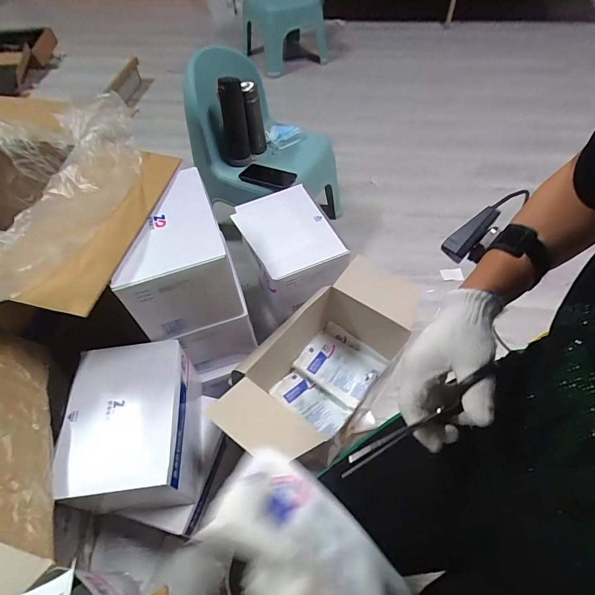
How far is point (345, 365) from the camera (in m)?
0.870
